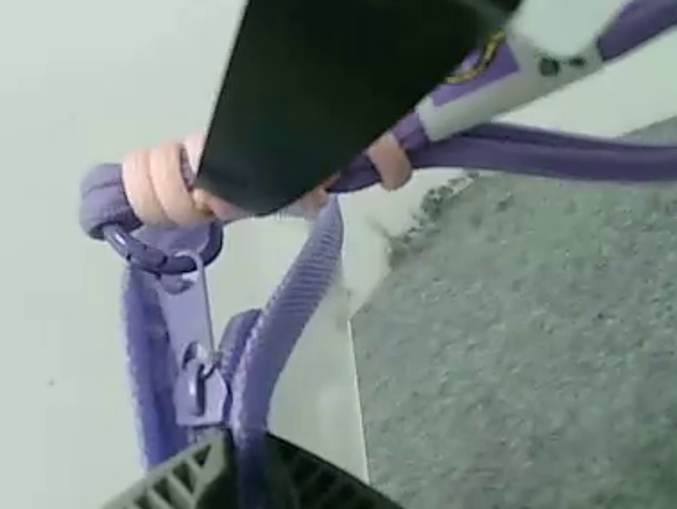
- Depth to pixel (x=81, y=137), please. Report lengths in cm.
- about 52.3 centimetres
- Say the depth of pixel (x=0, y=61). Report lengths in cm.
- about 49.8 centimetres
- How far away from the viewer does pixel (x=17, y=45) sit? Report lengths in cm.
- about 50.3 centimetres
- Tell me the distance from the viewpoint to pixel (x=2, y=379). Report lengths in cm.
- about 46.3 centimetres
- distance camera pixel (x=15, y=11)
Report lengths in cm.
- about 50.3 centimetres
